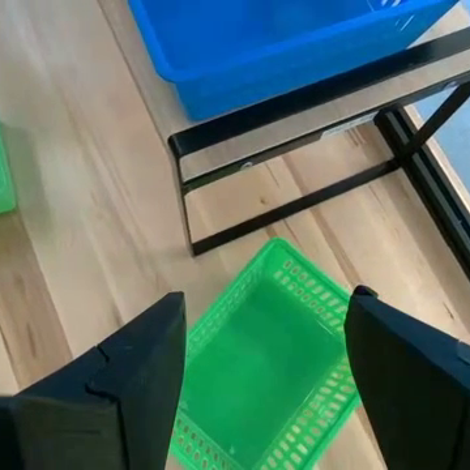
From the hand's current position, the blue basket located at x=213, y=63 is to the left.
To line up on the blue basket located at x=213, y=63, the camera view shows the gripper should go up.
The distance between the camera and the blue basket located at x=213, y=63 comes out to 6.2 inches.
